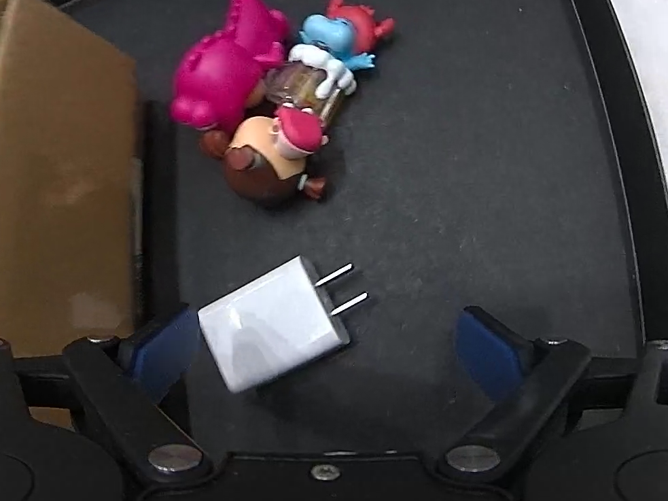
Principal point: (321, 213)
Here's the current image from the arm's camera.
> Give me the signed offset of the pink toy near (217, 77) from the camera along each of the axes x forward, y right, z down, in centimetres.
(20.2, -4.5, -4.8)
